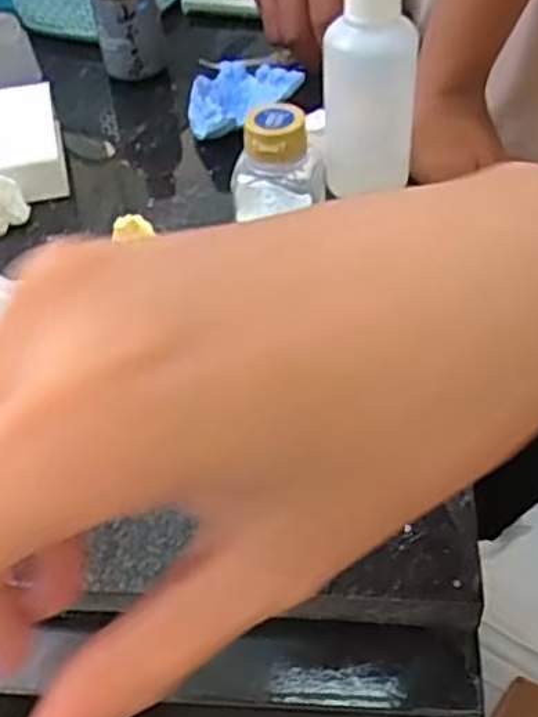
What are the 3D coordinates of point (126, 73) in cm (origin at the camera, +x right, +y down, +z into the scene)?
(-10.0, -19.8, 58.8)

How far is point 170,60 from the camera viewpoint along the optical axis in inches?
24.22

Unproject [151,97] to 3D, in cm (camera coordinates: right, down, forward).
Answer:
(-8.6, -18.9, 61.2)

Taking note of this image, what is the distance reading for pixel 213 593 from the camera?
0.13 meters

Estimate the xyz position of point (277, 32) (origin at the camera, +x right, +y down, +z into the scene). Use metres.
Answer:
(0.007, -0.232, 0.600)

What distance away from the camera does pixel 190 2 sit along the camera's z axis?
694 mm

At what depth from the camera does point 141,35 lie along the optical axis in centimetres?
58.4

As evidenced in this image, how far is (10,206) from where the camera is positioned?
467 millimetres

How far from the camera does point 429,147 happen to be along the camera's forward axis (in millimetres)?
453

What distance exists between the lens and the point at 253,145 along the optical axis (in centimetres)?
38.9

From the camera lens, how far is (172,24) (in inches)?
27.51

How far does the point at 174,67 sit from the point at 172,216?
0.19 m

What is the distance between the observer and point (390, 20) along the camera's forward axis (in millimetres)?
408
